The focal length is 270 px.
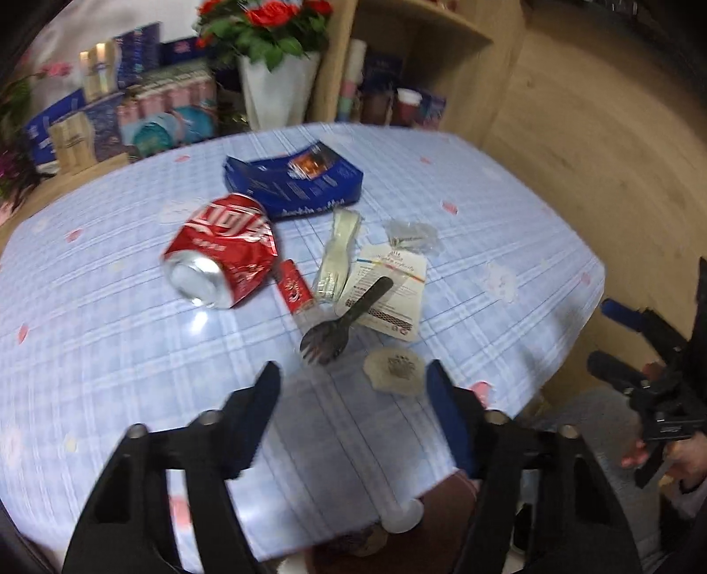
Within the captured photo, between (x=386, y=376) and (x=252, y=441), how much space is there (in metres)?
0.131

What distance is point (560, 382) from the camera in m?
0.645

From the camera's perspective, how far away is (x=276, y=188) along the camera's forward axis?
0.959 feet

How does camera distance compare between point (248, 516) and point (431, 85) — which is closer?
point (248, 516)

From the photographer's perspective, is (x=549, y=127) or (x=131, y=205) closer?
(x=131, y=205)

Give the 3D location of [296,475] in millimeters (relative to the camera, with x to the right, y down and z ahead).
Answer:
(-36, 120, 148)

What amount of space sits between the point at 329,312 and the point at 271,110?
48.4cm

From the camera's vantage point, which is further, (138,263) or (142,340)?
(138,263)

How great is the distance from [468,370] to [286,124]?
0.572 metres

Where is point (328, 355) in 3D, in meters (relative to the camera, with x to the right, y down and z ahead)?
(-0.016, 0.042, 0.183)

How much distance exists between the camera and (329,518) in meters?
0.135

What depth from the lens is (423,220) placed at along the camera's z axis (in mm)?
340

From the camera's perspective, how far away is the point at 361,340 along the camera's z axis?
0.220m

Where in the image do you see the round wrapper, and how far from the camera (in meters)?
(393, 369), 0.194 meters

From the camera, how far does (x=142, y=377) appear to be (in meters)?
0.161

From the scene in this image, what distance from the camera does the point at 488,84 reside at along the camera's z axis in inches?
20.74

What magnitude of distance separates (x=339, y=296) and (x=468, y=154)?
58.2cm

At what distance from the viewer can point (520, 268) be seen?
1.059 feet
